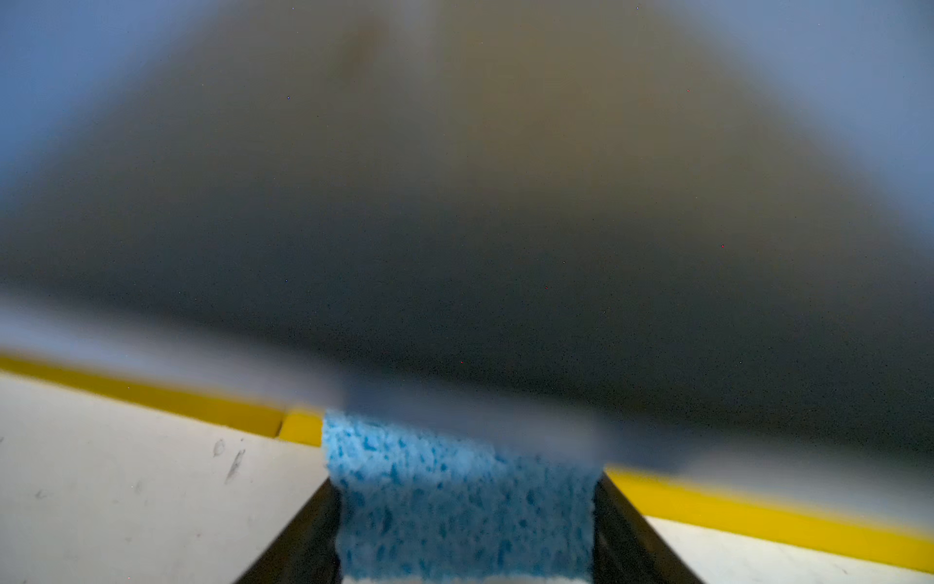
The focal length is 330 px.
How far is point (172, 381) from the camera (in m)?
0.14
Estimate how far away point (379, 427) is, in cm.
8.2
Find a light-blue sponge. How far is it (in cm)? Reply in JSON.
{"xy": [452, 507], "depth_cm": 7.6}
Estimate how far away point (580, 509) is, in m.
0.08
